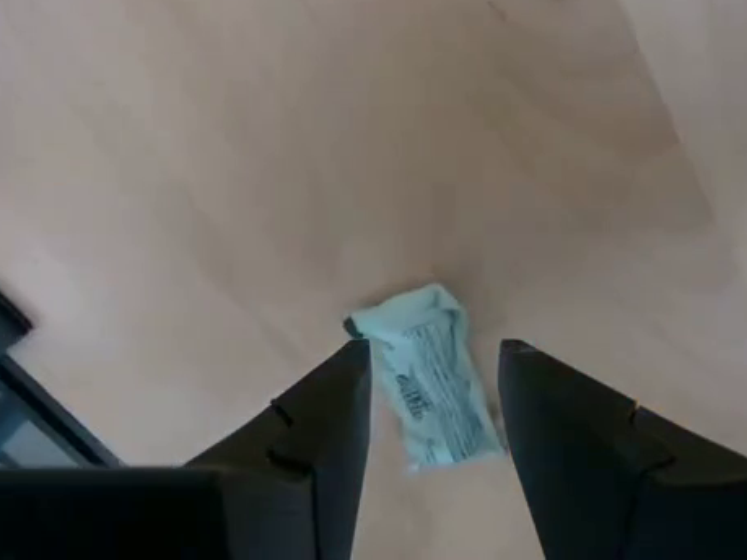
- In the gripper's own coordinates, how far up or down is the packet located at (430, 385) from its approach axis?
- down by 21 mm
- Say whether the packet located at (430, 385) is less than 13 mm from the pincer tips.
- no
